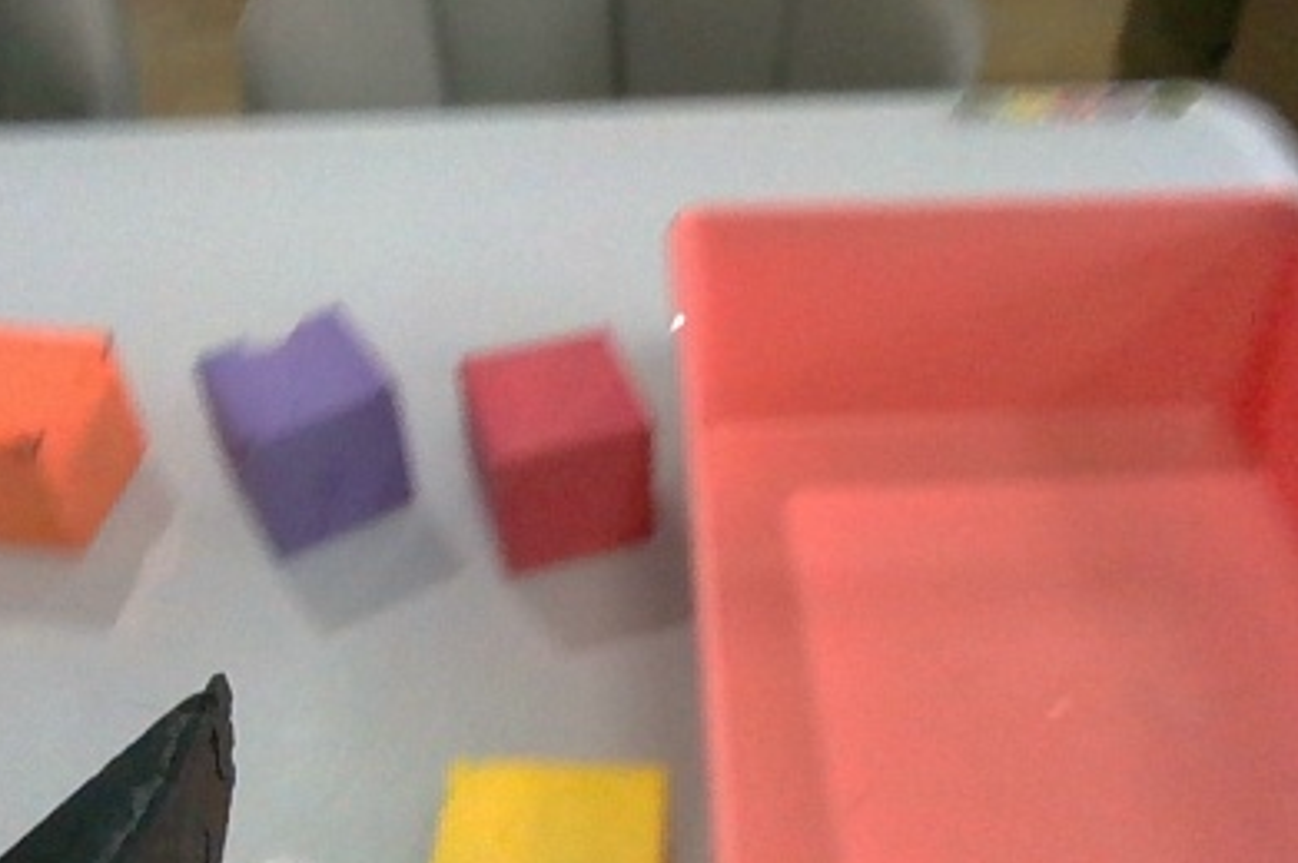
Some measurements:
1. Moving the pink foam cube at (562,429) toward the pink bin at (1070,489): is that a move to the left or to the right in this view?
right
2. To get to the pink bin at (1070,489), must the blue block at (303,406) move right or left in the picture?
right
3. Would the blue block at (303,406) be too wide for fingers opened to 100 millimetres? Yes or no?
No.
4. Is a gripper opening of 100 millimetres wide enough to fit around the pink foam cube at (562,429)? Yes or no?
Yes.
